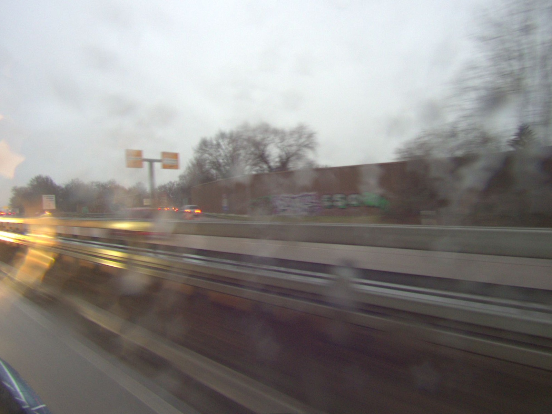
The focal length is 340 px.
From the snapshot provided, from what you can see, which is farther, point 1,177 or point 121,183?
point 121,183

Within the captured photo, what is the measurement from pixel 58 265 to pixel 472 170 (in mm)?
27475

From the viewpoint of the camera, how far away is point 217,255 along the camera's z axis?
10.0m

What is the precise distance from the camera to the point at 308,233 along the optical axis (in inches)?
136

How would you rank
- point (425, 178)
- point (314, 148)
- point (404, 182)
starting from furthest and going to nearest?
point (314, 148) > point (404, 182) > point (425, 178)

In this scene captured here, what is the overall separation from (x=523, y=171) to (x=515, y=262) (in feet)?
86.1

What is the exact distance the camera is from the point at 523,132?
20005 mm

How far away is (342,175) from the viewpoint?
3348 centimetres

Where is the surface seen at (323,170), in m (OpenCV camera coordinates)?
(4.83, -3.56, 34.83)

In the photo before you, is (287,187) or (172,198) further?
(172,198)

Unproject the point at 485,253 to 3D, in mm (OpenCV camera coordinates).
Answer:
(1477, 321, 2397)

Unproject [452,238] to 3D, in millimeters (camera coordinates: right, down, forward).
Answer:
(1319, 228, 2544)

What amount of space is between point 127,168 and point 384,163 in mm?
25807

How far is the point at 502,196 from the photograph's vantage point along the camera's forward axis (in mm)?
21956

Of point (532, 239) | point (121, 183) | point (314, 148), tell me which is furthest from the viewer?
point (314, 148)

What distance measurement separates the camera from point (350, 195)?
33.1 meters

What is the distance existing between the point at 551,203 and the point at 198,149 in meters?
52.7

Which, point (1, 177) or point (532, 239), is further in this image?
point (1, 177)

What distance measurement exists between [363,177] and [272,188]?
11.2 metres

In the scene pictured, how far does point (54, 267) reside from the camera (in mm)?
9029

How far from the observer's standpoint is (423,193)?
28.2 metres

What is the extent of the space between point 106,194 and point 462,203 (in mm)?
32643

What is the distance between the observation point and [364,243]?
2967 mm
